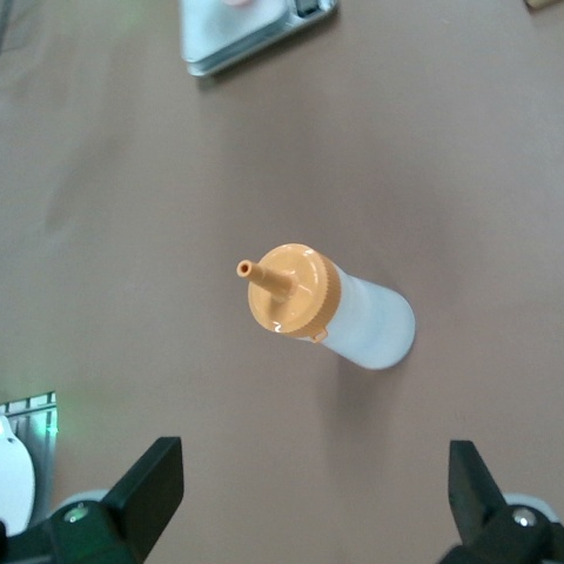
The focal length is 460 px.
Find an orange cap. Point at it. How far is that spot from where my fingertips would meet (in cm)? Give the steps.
Where the fingertips would meet: at (319, 449), depth ≈ 16.4 cm
Orange cap: at (295, 287), depth ≈ 25.3 cm
Ahead = object depth − fingertip depth = 25.3 − 16.4 = 8.9 cm
Right of the fingertips ≈ -1.9 cm
Down from the fingertips ≈ -5.8 cm
Straight-line distance = √(ahead² + right² + down²) = √(8.9² + (-1.9)² + (-5.8)²) = 10.8 cm
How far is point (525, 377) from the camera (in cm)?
34.4
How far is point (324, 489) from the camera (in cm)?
38.3
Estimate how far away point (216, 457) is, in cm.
43.2
